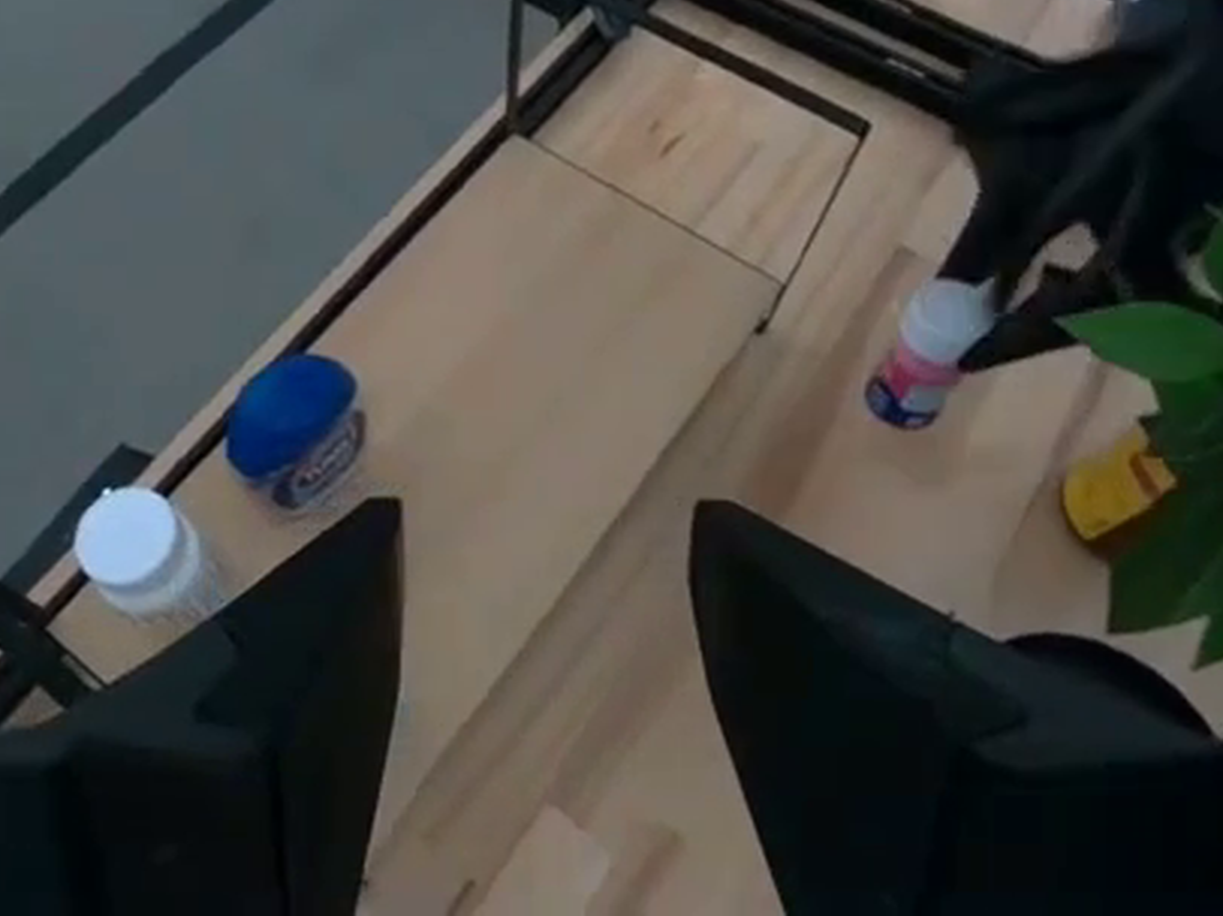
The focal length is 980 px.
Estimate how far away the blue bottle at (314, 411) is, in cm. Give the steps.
True span: about 6.8 cm
Opposite edges: (247, 479), (352, 375)
Span in pixels = sqrt((352 - 247)^2 + (479 - 375)^2) = 148 px
Depth = focal length * true span / span in pixels = 980 * 6.8 / 148 = 45.0 cm
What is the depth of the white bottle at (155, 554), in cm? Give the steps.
True span: about 4.5 cm
Opposite edges: (100, 592), (193, 530)
Span in pixels = sqrt((193 - 100)^2 + (592 - 530)^2) = 112 px
Depth = focal length * true span / span in pixels = 980 * 4.5 / 112 = 39.4 cm
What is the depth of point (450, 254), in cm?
58.9
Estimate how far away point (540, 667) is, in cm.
52.0
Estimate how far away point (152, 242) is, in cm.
167.6
